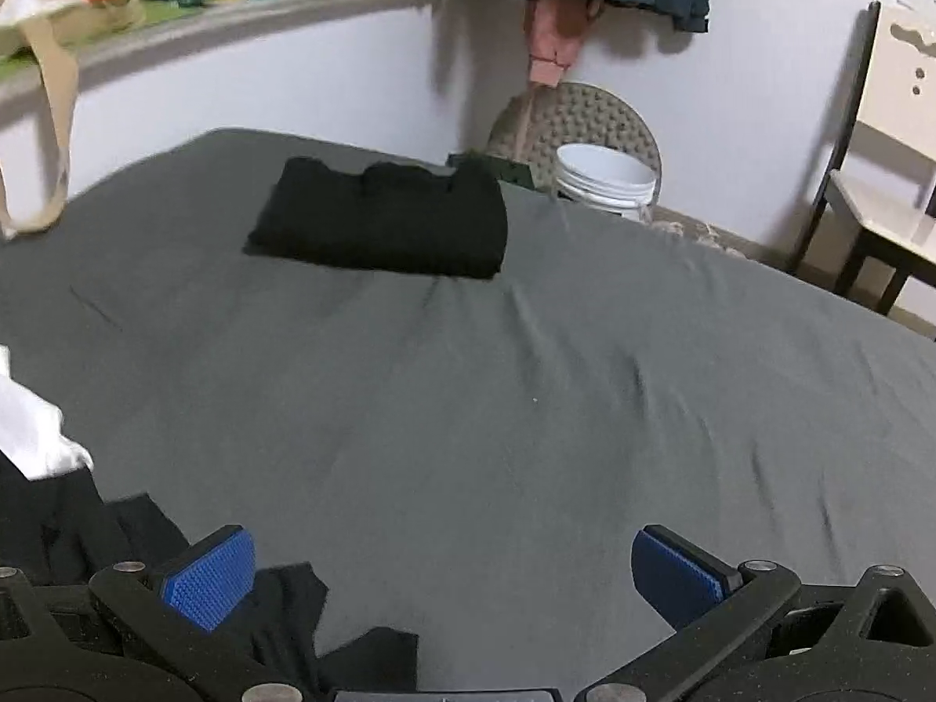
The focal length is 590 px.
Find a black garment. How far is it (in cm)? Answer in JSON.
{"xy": [403, 219], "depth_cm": 46.4}
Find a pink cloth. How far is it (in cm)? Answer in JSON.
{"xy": [560, 16], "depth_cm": 108.9}
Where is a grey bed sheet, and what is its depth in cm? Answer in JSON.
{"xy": [464, 452], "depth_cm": 33.7}
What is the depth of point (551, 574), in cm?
28.6
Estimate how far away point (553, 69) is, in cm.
117.3
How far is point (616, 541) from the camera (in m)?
0.30
